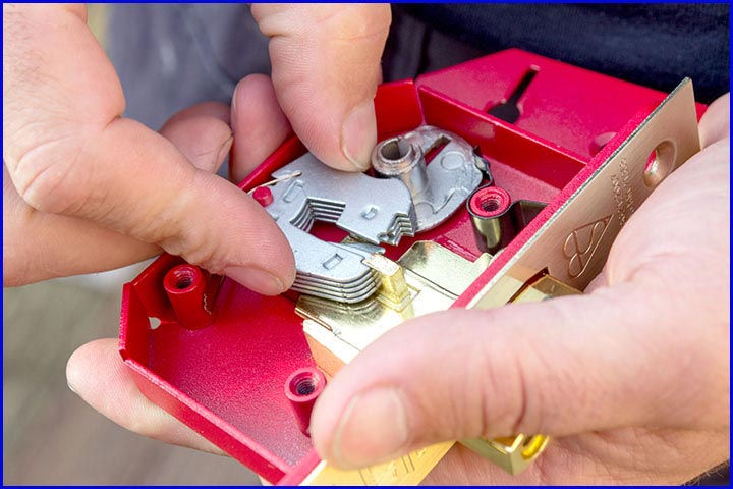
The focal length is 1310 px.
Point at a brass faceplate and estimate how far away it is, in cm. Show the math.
Location: (516, 281)
Endpoints: (305, 480), (696, 119)
Span in pixels = √((696 − 305)² + (480 − 119)²) = 532 px
Physical span ≈ 11.9 cm
Depth = focal length × physical span / span in pixels = 1310 × 11.9 / 532 = 29.3 cm
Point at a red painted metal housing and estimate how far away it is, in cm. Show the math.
Location: (271, 331)
Endpoints: (161, 404), (601, 74)
Span in pixels = √((601 − 161)² + (404 − 74)²) = 550 px
Physical span ≈ 13.2 cm
Depth = focal length × physical span / span in pixels = 1310 × 13.2 / 550 = 31.4 cm
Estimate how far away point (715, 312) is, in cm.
25.5
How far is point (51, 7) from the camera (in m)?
0.283
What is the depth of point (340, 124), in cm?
31.9
